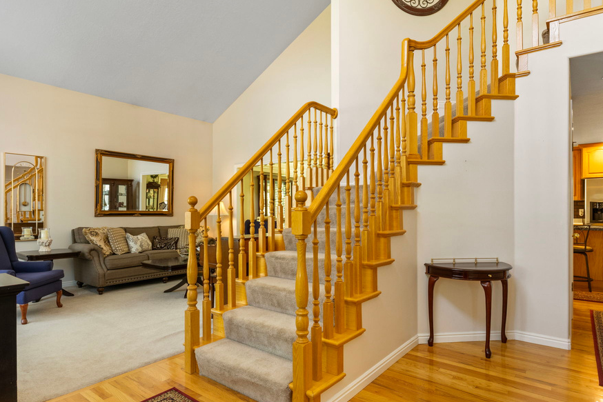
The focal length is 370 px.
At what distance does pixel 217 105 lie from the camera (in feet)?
24.0

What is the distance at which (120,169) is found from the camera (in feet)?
20.3

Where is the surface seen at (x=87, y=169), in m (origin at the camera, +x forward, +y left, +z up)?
(5.79, 3.37, 0.49)

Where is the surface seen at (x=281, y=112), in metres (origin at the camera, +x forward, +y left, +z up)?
(6.70, 0.37, 1.60)

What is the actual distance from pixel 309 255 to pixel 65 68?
15.4ft

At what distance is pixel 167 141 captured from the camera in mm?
6888

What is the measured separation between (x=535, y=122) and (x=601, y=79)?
2.98 ft

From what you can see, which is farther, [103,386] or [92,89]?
[92,89]

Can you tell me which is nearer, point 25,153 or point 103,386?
point 103,386

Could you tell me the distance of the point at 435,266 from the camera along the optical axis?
2852 mm

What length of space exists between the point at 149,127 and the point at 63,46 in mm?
1872

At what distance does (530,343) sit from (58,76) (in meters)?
6.54

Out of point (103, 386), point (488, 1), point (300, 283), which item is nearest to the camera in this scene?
point (300, 283)

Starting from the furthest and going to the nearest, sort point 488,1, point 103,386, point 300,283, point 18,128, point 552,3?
point 18,128 > point 488,1 > point 552,3 > point 103,386 > point 300,283

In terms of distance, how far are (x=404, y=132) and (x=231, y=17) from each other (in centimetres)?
401

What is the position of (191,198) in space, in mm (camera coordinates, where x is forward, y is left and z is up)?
(2471, 744, 12)

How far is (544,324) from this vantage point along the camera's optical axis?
2.90 meters

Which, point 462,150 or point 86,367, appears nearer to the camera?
point 86,367

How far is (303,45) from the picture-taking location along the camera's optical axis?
6.56m

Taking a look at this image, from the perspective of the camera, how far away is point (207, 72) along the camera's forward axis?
6.48m

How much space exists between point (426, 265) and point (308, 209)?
1.52 metres

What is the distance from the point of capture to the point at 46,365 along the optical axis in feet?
8.61

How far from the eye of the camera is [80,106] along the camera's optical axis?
5.69m
